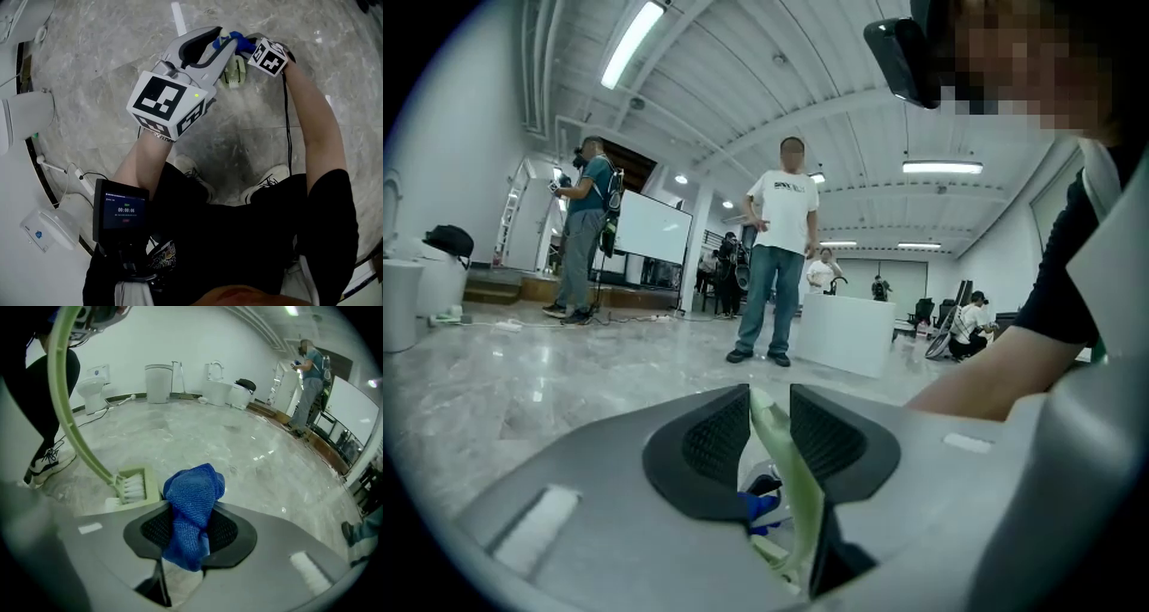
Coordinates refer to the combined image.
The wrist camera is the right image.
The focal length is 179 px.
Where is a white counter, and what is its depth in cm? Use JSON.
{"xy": [844, 334], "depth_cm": 129.2}
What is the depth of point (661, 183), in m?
2.687
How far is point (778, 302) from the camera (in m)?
1.304
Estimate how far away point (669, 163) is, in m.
2.444
